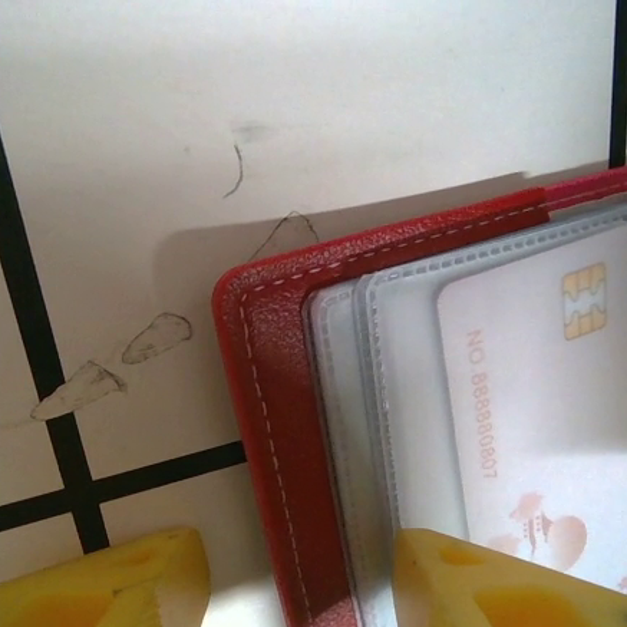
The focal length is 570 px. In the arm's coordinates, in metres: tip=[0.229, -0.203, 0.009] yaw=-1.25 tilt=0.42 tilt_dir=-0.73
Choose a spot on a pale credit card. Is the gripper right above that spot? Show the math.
Pale credit card: at (570, 343)
Where the gripper would land: (294, 554)
Offset right in the picture ≈ 0.046 m
Offset up in the picture ≈ 0.033 m
Picture right, in the arm's axes = (cos(yaw), sin(yaw)) = (cos(-1.25), sin(-1.25)) = (0.315, -0.949)
Picture up, in the arm's axes = (-sin(yaw), cos(yaw)) = (0.949, 0.315)
Move = offset right · picture right + offset up · picture up = 0.046 · (0.315, -0.949) + 0.033 · (0.949, 0.315) = (0.046, -0.033) m
Target = tip + move = (0.229, -0.203) + (0.046, -0.033) = (0.275, -0.236) m
Distance to move = √(0.046² + (-0.033)²) = 0.057 m
Lined up (within 0.02 m)? 0.057 ≥ 0.02, so no
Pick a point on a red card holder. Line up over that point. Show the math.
Red card holder: at (257, 302)
Where the gripper would land: (294, 554)
Offset right in the picture ≈ -0.007 m
Offset up in the picture ≈ 0.043 m
Picture right, in the arm's axes = (cos(yaw), sin(yaw)) = (cos(-1.25), sin(-1.25)) = (0.315, -0.949)
Picture up, in the arm's axes = (-sin(yaw), cos(yaw)) = (0.949, 0.315)
Move = offset right · picture right + offset up · picture up = -0.007 · (0.315, -0.949) + 0.043 · (0.949, 0.315) = (0.039, 0.020) m
Target = tip + move = (0.229, -0.203) + (0.039, 0.020) = (0.268, -0.183) m
Distance to move = √(0.039² + 0.020²) = 0.044 m
Lined up before moving (within 0.02 m)? 0.044 ≥ 0.02, so no
